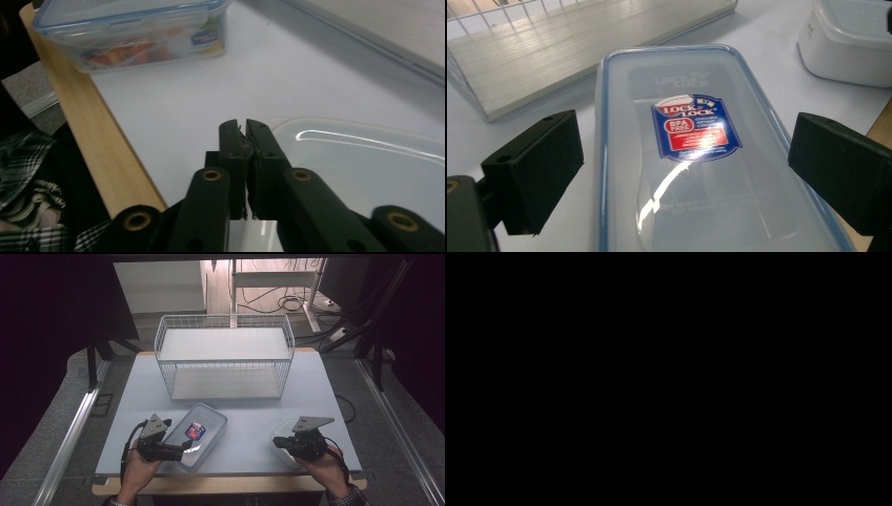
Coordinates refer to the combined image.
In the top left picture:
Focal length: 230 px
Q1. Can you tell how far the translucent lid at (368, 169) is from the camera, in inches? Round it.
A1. 7in.

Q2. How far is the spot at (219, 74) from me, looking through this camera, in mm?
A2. 249mm.

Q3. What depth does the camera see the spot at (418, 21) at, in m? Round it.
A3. 0.24m.

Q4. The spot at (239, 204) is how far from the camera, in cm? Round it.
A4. 8cm.

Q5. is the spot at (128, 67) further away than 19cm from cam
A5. Yep.

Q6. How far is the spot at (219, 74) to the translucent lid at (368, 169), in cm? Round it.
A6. 16cm.

